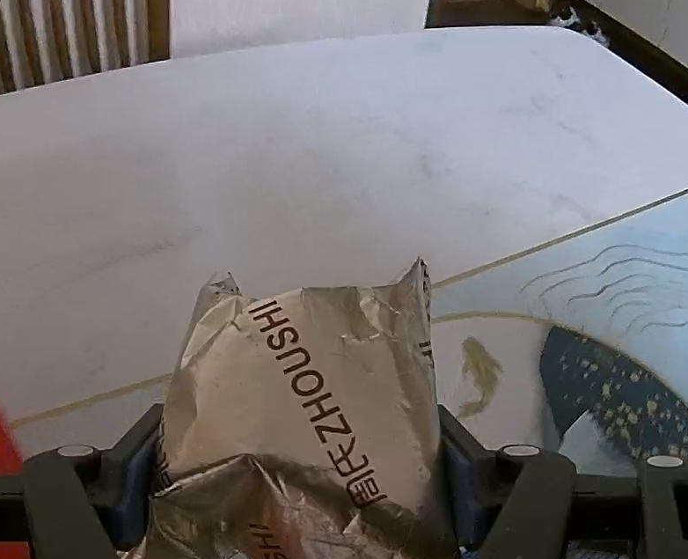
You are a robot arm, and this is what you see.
[INFO] the point at [453, 3] camera range: 249.0 centimeters
[INFO] nearest pick (the point at [51, 95], the point at [93, 386]): the point at [93, 386]
[INFO] real distance the point at [453, 3] to the point at [596, 144]: 224.5 centimeters
[INFO] the point at [596, 144] vs the point at [128, 511] farther: the point at [596, 144]
[INFO] camera depth of the point at [325, 442]: 11.2 centimeters
[INFO] the point at [555, 550] observed depth: 7.1 centimeters
[INFO] d(the point at [555, 550], the point at [128, 511]): 6.5 centimeters
[INFO] the point at [93, 386] → the point at [51, 95] length: 27.5 centimeters
